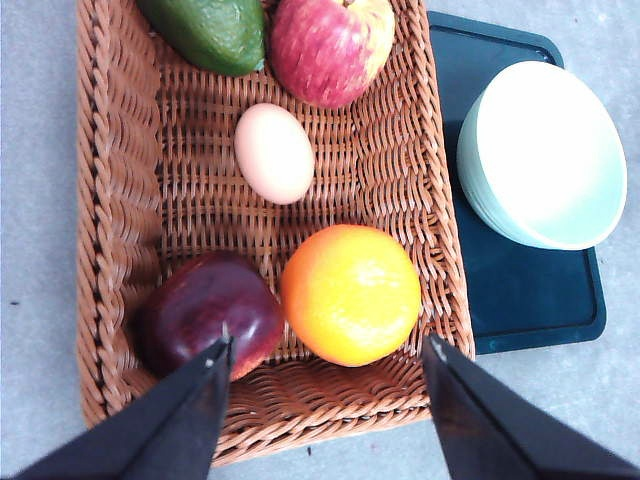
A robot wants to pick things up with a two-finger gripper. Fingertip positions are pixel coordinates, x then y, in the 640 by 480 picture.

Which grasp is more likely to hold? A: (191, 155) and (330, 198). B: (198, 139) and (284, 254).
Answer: A

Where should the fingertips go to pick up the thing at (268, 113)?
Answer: [[213, 161], [316, 166]]

